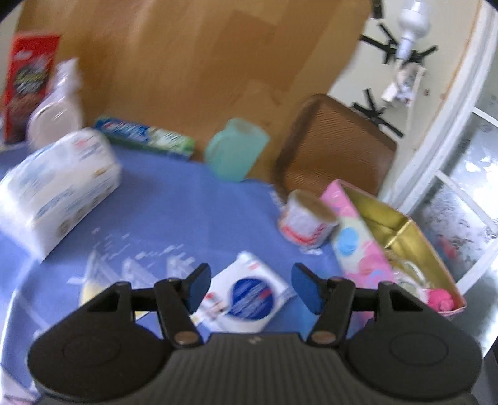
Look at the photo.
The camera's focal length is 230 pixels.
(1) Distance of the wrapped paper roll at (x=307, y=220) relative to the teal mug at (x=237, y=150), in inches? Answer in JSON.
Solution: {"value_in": 6.9}
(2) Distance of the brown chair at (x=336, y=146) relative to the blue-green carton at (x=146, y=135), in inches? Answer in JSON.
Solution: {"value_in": 16.4}
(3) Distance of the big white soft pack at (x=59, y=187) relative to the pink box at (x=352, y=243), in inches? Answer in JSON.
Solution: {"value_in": 14.9}
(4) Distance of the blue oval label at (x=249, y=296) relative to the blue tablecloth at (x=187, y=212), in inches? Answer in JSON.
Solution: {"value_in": 5.6}
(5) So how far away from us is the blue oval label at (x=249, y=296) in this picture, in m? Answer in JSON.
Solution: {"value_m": 0.210}
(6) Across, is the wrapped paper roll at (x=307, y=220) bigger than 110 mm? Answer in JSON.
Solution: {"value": false}
